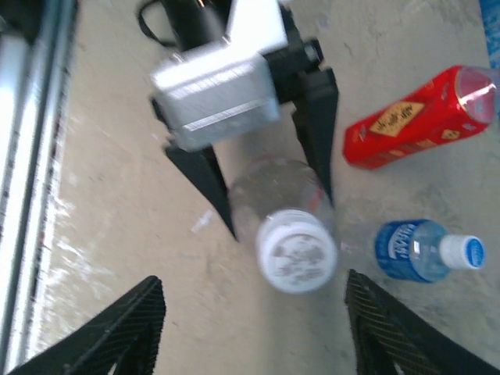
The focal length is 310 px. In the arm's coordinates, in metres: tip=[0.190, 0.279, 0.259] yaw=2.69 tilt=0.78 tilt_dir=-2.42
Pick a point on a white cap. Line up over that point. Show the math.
White cap: pixel (297, 251)
Going straight down, the gripper lands at: (171, 264)
Offset right in the picture ~ 0.021 m
Offset up in the picture ~ 0.011 m
Picture right, in the arm's axes = (cos(yaw), sin(yaw)) = (cos(2.69), sin(2.69)) = (-0.900, 0.436)
Picture up, in the arm's axes = (-sin(yaw), cos(yaw)) = (-0.436, -0.900)
Move = offset right * picture right + offset up * picture up = 0.021 * (-0.900, 0.436) + 0.011 * (-0.436, -0.900) = (-0.024, -0.001) m
Target = tip + move = (0.190, 0.279) + (-0.024, -0.001) = (0.166, 0.278) m
Length of the move = sqrt((-0.024)**2 + (-0.001)**2) = 0.024 m
Lined up before the move (within 0.02 m)? 0.024 >= 0.02, so no
